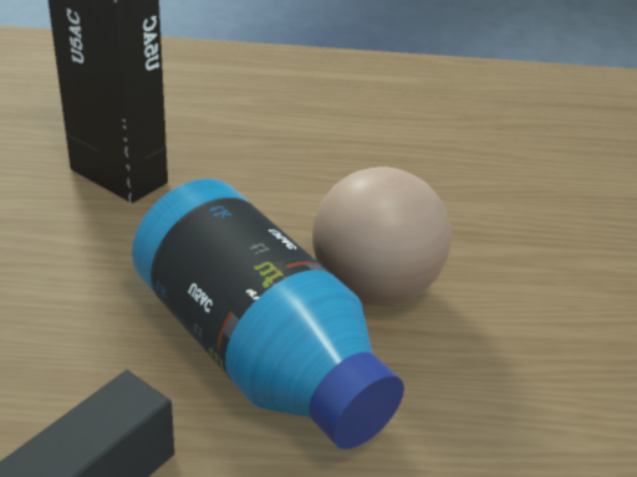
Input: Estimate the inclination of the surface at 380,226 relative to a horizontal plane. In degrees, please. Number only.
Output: 47
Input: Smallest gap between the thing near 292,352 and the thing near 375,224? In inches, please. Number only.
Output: 0.4
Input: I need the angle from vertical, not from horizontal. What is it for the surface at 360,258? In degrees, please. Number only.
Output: 14
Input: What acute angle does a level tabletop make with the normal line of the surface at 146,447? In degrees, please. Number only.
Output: 0
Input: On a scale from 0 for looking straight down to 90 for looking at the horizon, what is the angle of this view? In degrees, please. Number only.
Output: 53
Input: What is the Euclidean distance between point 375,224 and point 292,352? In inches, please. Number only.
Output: 2.7
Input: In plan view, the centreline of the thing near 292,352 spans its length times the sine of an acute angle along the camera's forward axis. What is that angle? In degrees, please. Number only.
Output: 52
